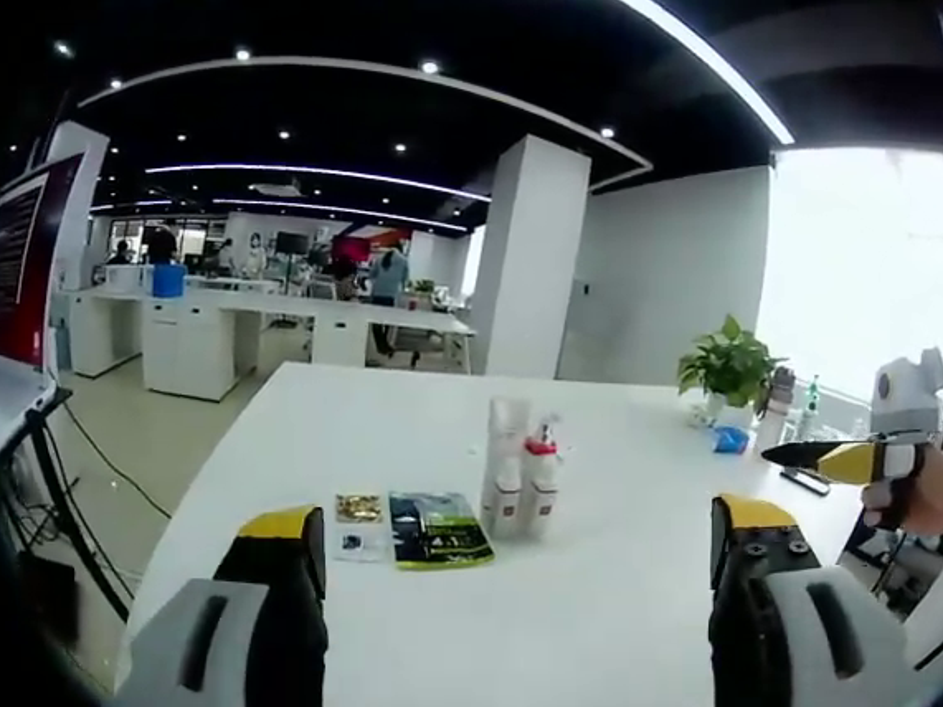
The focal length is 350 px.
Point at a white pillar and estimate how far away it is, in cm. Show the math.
Position in the image: (521, 301)
Endpoints: (483, 250), (574, 266)
Size in pixels = √((574 - 483)² + (266 - 250)²) = 92 px
Physical size ≈ 82.7 cm
Depth = focal length × physical size / size in pixels = 350 × 82.7 / 92 = 314.6 cm
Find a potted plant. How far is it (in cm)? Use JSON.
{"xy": [730, 364], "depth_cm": 93.1}
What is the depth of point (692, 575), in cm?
34.4
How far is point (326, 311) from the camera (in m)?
2.357
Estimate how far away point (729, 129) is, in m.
1.979
